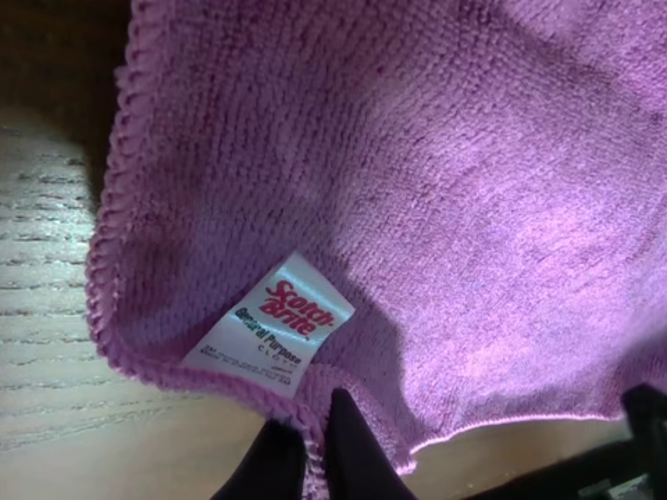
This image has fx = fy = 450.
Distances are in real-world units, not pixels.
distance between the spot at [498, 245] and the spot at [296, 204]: 62 millimetres
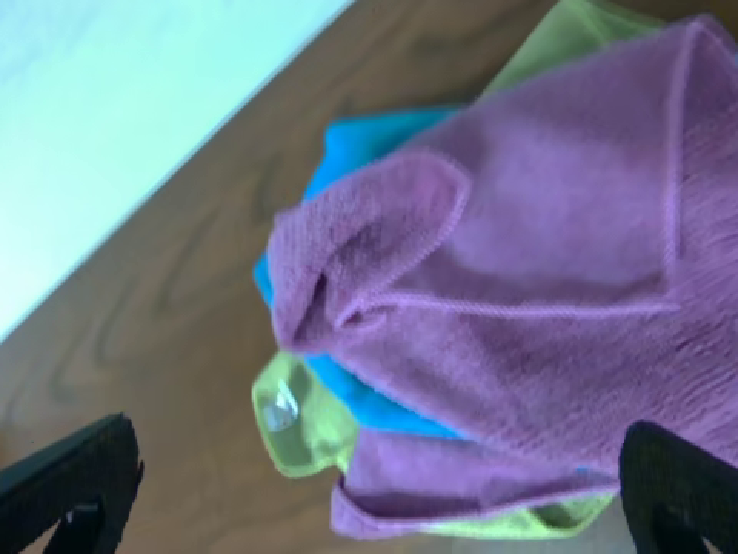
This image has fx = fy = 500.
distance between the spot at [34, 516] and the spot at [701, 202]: 221 millimetres
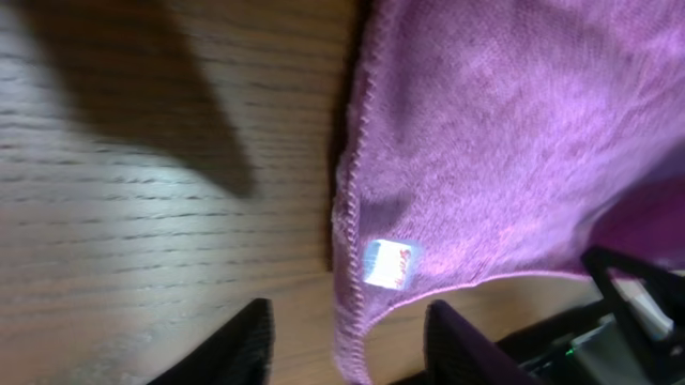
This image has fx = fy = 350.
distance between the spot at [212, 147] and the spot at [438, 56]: 66 millimetres
